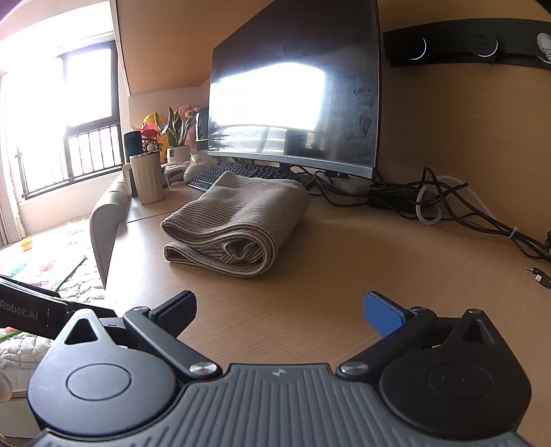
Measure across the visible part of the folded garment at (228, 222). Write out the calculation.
Real span ≈ 14.5 cm
Edge pixels: (171, 214), (291, 232)
Span in the image = sqrt((291 - 171)^2 + (232 - 214)^2) = 121 px
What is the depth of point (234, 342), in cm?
18.2
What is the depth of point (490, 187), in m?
0.323
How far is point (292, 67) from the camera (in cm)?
40.7
